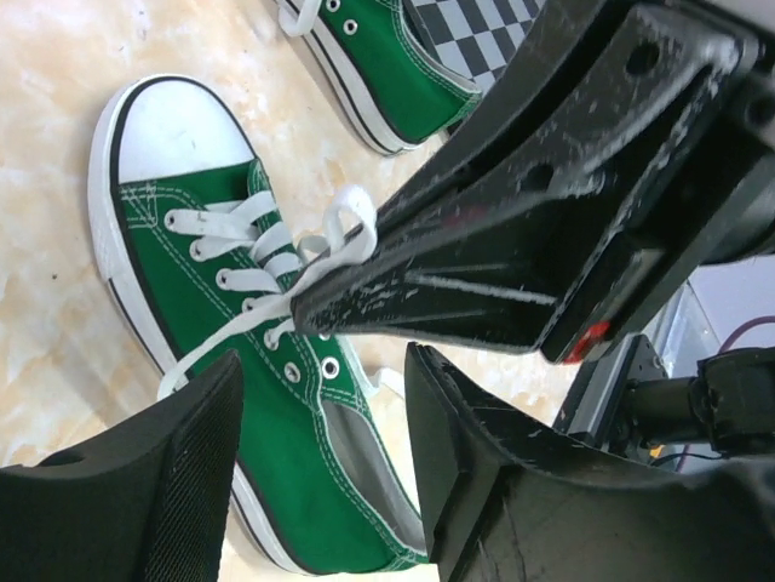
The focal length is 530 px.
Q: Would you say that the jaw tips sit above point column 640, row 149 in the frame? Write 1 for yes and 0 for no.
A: 0.
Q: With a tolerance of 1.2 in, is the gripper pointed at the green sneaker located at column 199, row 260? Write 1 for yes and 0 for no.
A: 0
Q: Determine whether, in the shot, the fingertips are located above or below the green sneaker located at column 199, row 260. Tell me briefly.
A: The fingertips appear below the green sneaker located at column 199, row 260 in the shot.
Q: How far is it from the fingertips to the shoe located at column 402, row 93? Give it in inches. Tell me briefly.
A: Close to 10.1 in.
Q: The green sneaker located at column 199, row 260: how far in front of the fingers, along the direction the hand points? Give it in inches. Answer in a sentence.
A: The green sneaker located at column 199, row 260 is 3.2 in ahead.
